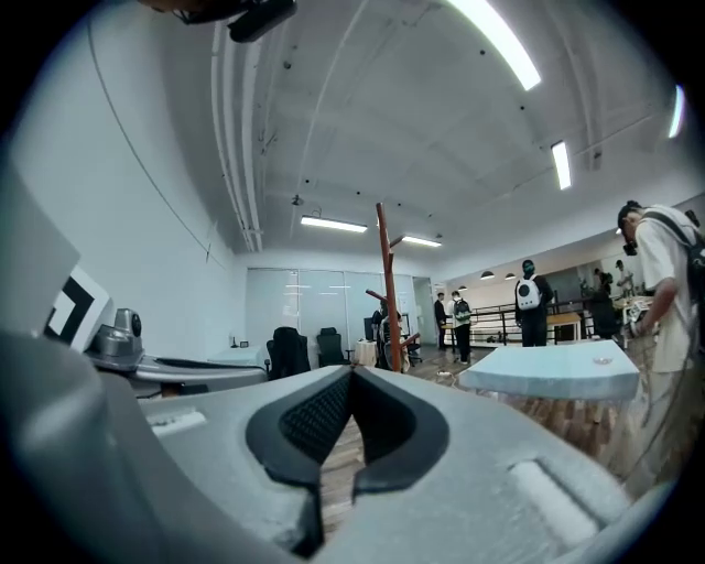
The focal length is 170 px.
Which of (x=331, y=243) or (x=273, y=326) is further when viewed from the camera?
(x=331, y=243)

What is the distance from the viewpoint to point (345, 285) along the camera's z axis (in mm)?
3896

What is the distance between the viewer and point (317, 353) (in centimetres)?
328.9

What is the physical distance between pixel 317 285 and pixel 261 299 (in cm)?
120.8

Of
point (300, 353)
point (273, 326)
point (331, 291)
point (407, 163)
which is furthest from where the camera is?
point (331, 291)

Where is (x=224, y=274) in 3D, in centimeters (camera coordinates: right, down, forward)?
(-225.4, -14.1, 239.3)

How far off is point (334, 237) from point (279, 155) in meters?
2.163

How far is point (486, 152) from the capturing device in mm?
1951

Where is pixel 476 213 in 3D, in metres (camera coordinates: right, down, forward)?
(3.273, -1.917, 3.784)

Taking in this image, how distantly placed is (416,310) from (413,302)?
0.415 m

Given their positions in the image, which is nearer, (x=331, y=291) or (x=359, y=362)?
(x=359, y=362)

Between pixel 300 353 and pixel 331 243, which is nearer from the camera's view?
pixel 300 353

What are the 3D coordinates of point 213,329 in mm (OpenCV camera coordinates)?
(-2081, 679, 1926)

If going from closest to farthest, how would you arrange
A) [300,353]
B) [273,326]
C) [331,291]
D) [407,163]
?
[300,353] < [407,163] < [273,326] < [331,291]

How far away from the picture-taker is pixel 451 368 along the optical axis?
2.916 m

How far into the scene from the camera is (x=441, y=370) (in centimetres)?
289.5

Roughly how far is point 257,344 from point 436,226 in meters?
5.425

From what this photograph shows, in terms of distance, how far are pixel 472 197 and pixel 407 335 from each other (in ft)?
11.398

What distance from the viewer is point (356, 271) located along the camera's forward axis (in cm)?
408.7

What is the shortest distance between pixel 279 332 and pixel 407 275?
3821mm

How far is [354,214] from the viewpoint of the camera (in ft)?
12.467

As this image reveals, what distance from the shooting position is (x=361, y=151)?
222.8 centimetres

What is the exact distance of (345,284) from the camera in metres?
3.900
